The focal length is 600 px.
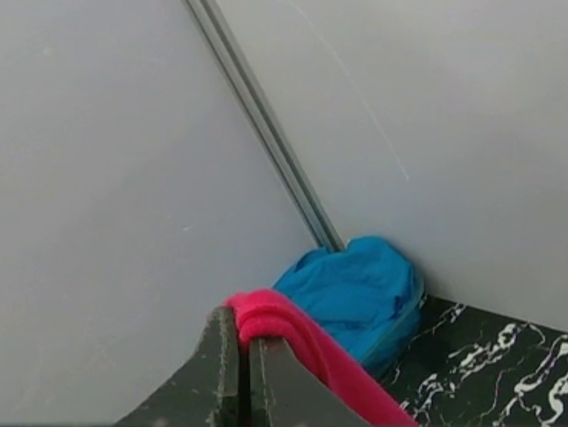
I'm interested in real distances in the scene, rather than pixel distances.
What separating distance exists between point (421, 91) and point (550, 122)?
14.3 centimetres

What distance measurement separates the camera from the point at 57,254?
77.6 centimetres

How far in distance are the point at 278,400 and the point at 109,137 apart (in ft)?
2.50

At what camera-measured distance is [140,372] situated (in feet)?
2.83

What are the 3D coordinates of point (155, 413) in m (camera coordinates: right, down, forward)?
(-0.018, 0.028, 0.081)

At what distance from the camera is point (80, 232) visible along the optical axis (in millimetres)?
791

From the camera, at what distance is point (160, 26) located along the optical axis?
0.83 m

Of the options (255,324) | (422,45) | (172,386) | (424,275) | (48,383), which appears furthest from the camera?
(424,275)

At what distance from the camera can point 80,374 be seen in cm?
80.9

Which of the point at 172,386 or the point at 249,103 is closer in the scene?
the point at 172,386

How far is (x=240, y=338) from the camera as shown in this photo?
0.12m

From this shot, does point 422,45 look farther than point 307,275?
No

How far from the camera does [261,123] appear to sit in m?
0.91

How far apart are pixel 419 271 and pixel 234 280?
283 mm

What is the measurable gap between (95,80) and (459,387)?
617 millimetres

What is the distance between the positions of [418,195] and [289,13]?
281 mm

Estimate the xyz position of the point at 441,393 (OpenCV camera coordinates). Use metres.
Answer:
(0.202, 0.233, 0.774)

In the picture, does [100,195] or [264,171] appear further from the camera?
[264,171]

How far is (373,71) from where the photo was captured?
2.299 ft

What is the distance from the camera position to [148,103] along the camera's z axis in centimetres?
82.8

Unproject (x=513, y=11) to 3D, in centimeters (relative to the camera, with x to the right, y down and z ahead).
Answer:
(19.7, -17.3, 53.4)

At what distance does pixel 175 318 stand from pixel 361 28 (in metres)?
0.48

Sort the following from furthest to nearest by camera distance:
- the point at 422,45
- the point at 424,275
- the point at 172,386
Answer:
the point at 424,275
the point at 422,45
the point at 172,386
